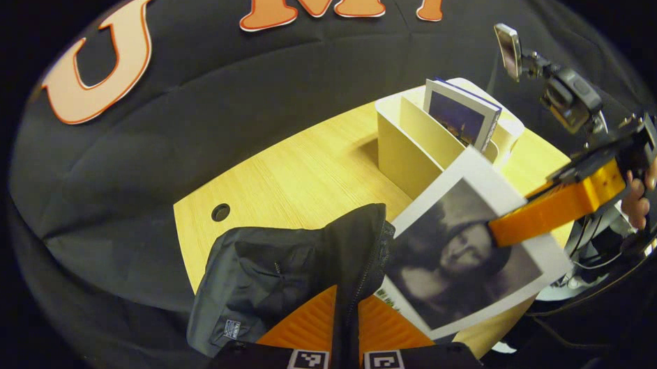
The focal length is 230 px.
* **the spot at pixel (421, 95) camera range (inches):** 17.3
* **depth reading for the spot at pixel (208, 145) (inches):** 19.7
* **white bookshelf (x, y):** (407, 150)
